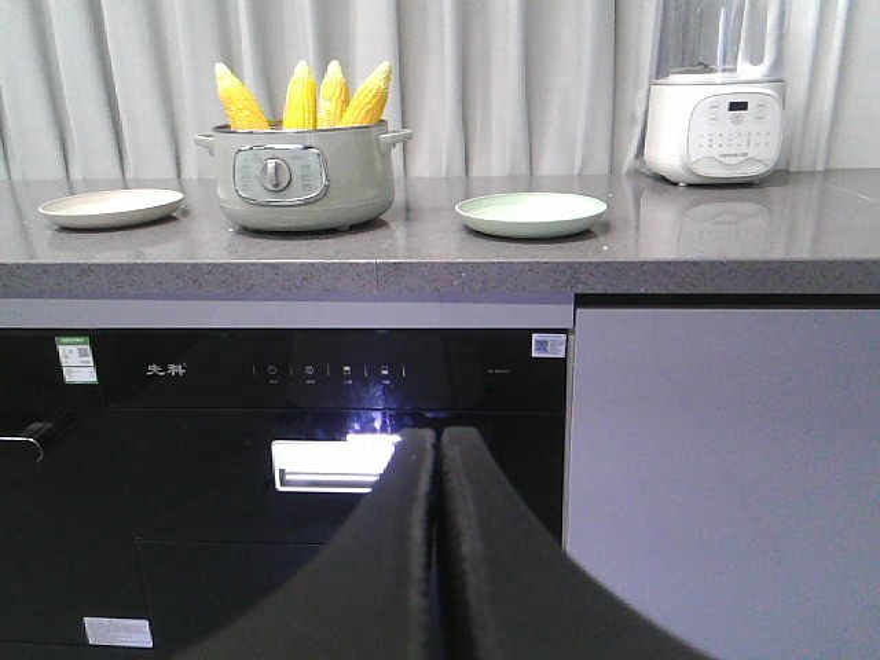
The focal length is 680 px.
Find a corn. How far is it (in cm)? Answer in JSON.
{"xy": [365, 109], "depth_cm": 92.7}
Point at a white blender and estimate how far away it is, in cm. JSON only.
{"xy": [717, 99], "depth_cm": 109.4}
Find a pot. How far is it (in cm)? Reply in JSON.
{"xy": [322, 178], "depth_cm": 88.1}
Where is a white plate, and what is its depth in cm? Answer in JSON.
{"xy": [547, 219], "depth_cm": 87.2}
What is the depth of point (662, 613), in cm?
92.5
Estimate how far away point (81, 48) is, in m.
1.35
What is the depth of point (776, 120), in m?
1.09
